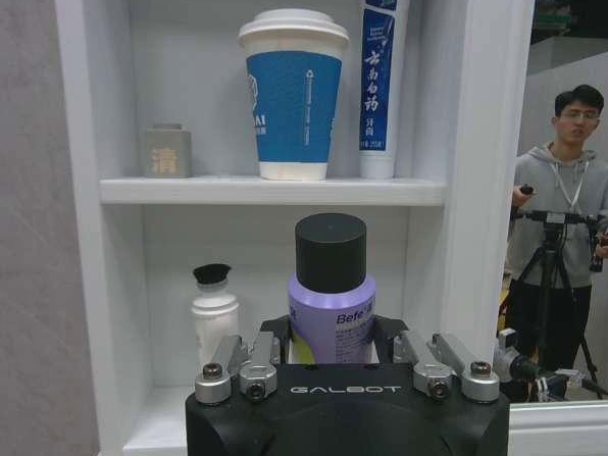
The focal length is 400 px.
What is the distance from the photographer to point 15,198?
385 mm

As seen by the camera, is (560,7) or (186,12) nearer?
(186,12)

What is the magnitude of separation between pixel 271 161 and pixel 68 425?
36.5 centimetres

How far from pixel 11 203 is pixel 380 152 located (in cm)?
35.1

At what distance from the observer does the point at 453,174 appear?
0.973ft

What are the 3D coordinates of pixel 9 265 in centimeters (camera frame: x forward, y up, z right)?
(39.7, -3.7, -29.0)

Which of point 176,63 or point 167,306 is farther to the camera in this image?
point 167,306

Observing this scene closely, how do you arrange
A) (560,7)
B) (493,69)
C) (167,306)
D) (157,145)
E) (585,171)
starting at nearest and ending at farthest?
(493,69), (157,145), (167,306), (585,171), (560,7)

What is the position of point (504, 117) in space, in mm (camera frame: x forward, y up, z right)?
(289, 80, 145)

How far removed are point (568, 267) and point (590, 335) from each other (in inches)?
19.73

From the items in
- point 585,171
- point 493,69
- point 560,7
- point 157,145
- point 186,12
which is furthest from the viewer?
point 560,7

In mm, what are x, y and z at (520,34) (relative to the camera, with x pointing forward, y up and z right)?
(277, 135, 150)

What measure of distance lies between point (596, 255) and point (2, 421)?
1674mm

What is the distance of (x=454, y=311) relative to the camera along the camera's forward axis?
31.2 cm

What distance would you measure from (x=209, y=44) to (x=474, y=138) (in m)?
0.250

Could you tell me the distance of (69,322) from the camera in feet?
1.345

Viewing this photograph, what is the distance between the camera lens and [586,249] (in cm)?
149.7

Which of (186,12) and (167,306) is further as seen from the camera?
(167,306)

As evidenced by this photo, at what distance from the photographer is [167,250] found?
0.402m

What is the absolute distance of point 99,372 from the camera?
12.40 inches

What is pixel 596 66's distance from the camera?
6.219 ft

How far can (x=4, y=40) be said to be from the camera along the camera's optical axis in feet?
1.177

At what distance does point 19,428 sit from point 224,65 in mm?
435
